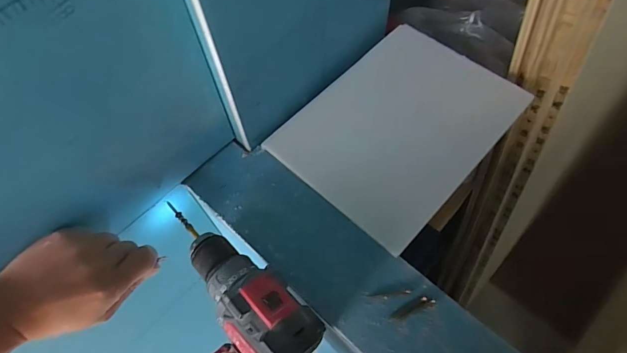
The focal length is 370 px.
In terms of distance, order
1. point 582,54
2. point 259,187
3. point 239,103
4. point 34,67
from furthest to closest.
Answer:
1. point 582,54
2. point 259,187
3. point 239,103
4. point 34,67

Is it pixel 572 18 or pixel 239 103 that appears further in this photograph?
pixel 572 18

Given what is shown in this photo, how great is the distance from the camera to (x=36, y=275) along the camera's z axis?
0.945ft

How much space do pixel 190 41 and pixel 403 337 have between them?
31.1 centimetres

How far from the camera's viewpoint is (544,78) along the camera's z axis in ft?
1.577

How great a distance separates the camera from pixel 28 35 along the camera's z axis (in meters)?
0.220

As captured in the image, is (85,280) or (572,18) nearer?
(85,280)

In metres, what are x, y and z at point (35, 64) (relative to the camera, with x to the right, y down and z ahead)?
(-0.174, -0.070, 0.231)

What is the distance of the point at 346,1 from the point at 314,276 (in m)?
0.285

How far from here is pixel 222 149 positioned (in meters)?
0.435

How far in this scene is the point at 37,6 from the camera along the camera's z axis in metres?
0.216

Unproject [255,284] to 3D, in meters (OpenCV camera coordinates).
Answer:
(-0.048, 0.088, 0.303)

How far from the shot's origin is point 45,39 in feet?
0.749

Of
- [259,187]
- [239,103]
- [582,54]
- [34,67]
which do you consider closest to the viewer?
[34,67]

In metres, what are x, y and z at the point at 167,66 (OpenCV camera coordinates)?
(-0.120, -0.090, 0.306)

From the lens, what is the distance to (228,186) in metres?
0.415

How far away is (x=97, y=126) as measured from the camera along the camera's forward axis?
28.9 cm

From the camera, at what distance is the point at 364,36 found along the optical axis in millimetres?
469

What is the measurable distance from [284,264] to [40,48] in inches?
10.10

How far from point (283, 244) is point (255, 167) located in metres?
0.099

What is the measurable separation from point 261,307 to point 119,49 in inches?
8.61

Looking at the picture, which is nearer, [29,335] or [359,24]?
[29,335]

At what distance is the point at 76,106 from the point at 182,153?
129mm
